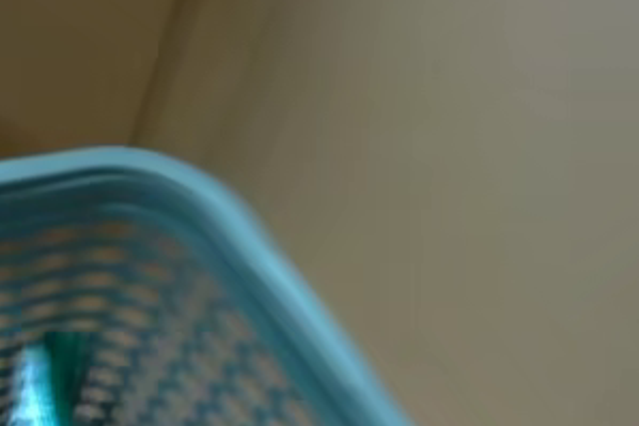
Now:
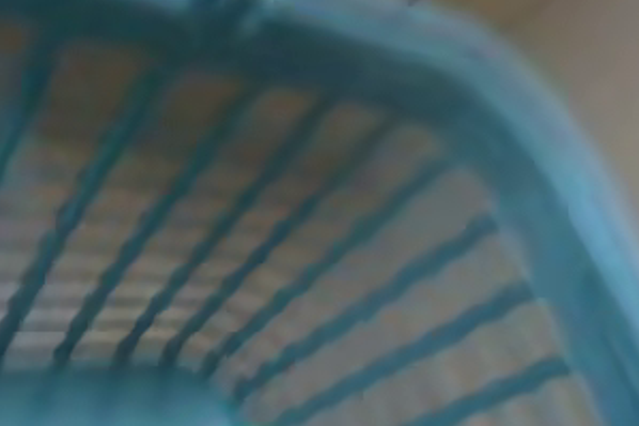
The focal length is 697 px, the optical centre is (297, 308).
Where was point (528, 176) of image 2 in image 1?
[188, 228]
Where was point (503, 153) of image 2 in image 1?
[167, 218]
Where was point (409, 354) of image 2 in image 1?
[178, 366]
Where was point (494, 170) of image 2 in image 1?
[169, 230]
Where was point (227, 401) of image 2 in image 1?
out of view
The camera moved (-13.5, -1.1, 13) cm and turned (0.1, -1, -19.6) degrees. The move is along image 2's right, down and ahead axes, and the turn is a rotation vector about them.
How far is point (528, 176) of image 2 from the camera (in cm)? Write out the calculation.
Same point in image 1: (188, 228)
Lens distortion: small
With the camera's turn undone = (188, 228) rotated by (-0.1, 1, 19.6) degrees = (233, 200)
Parallax in x = 233 - 528 = -295 px
Pixels from centre = 233 - 297 = -64 px
Depth = (focal length · move right - pixels from centre · move ahead) / parallax = (697 · (-13.5) - (-64) · 13) / (-295) = (-9409.5 - (-832)) / (-295) = -8577.5 / (-295) = 29.1 cm
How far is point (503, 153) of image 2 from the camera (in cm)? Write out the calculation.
Same point in image 1: (167, 218)
Lens distortion: small
With the camera's turn undone = (167, 218) rotated by (-0.1, 1, 19.6) degrees = (217, 183)
Parallax in x = 217 - 503 = -286 px
Pixels from centre = 217 - 297 = -80 px
Depth = (focal length · move right - pixels from centre · move ahead) / parallax = (697 · (-13.5) - (-80) · 13) / (-286) = (-9409.5 - (-1040)) / (-286) = -8369.5 / (-286) = 29.3 cm
